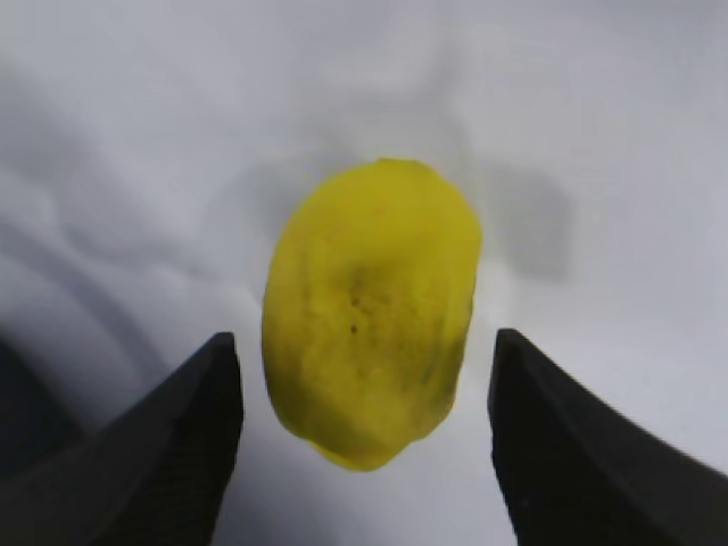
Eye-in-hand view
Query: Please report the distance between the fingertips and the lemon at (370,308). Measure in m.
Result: Roughly 0.026 m
